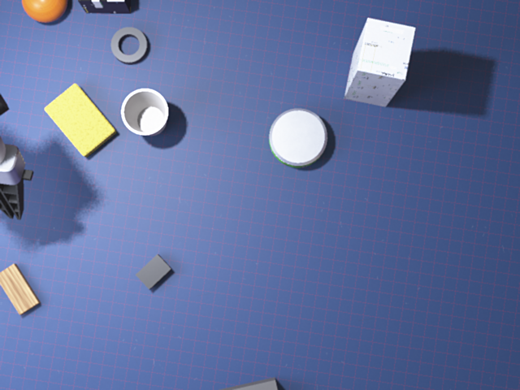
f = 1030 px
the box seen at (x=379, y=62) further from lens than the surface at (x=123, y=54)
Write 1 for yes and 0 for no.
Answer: 0
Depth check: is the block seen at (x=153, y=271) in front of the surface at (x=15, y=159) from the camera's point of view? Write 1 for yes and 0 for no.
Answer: 0
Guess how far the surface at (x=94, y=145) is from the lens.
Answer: The surface at (x=94, y=145) sits 1.51 m from the camera.
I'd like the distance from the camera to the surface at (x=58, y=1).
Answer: The distance between the camera and the surface at (x=58, y=1) comes out to 1.50 m.
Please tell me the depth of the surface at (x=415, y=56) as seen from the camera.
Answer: The surface at (x=415, y=56) lies at roughly 1.55 m from the camera.
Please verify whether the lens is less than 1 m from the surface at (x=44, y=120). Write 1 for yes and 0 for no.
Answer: 0
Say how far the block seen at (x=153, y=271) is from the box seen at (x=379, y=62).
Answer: A straight line from the block seen at (x=153, y=271) to the box seen at (x=379, y=62) would be 0.46 m long.
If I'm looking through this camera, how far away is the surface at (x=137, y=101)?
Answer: The depth of the surface at (x=137, y=101) is 1.49 m.
